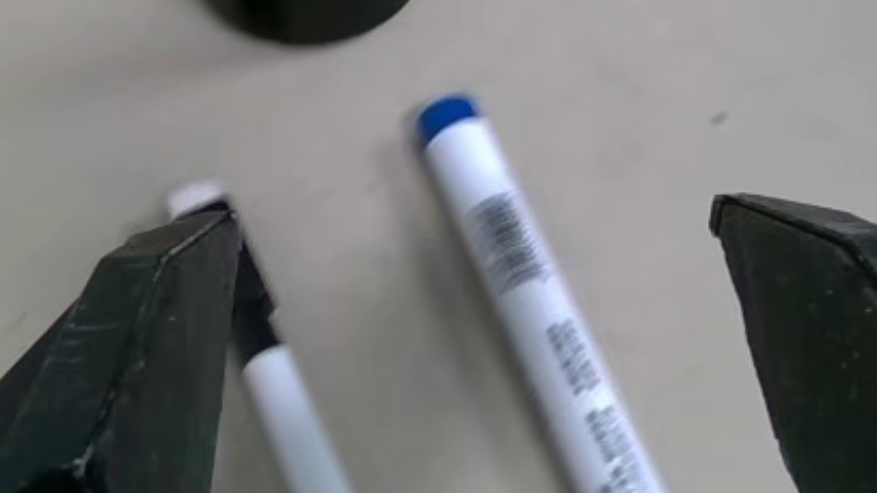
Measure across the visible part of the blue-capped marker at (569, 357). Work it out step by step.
Physical size: about 1.4 cm
Opposite edges: (527, 378), (594, 346)
Apparent size = sqrt((594 - 527)^2 + (378 - 346)^2) = 74 px
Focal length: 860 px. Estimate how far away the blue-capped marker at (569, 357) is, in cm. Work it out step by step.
Distance from the camera = focal length * physical size / apparent size = 860 * 1.4 / 74 = 16.3 cm
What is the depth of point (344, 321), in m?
0.174
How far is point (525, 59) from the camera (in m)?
0.201
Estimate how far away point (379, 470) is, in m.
0.160
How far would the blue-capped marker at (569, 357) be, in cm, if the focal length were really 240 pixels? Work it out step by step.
Distance from the camera = focal length * physical size / apparent size = 240 * 1.4 / 74 = 4.5 cm
